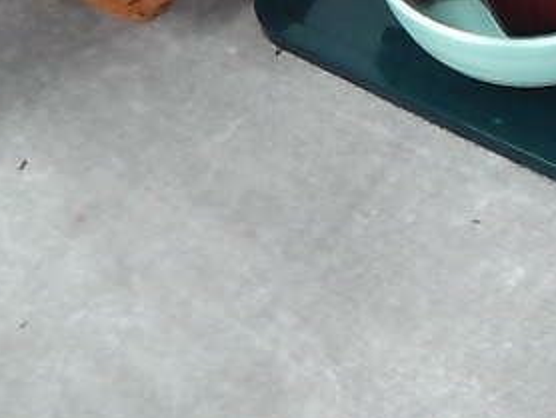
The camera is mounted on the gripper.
Question: Find the depth of the surface at x=93, y=179. Round it. Answer in a sentence.
Answer: Relative to the camera, the surface at x=93, y=179 sits at a depth of 38 cm.

Question: Any idea how far the surface at x=309, y=87 is from the surface at x=69, y=239? Round it. Answer in a sentence.
Answer: A string stretched from the surface at x=309, y=87 to the surface at x=69, y=239 would measure 12 cm.

Question: Estimate the distance between the camera and the surface at x=341, y=259. Round it. Answer in a sentence.
Answer: The distance from the camera to the surface at x=341, y=259 is 33 cm.

